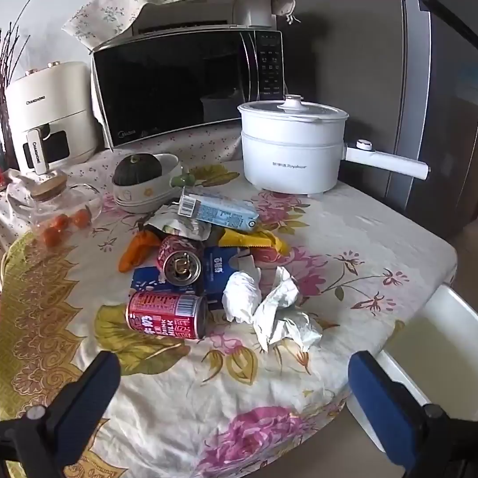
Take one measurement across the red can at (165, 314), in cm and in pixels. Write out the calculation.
Real span ≈ 4.8 cm
Endpoints: (164, 335), (168, 292)
Span in the image = √((168 - 164)² + (335 - 292)²) = 43 px
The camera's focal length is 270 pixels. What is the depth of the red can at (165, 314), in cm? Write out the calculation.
Depth = focal length · real span / span in the image = 270 · 4.8 / 43 = 30.1 cm
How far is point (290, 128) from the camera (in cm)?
42.6
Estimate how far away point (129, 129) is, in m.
0.507
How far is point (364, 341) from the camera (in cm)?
28.2
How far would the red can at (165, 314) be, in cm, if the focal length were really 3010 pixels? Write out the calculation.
Depth = focal length · real span / span in the image = 3010 · 4.8 / 43 = 336.0 cm
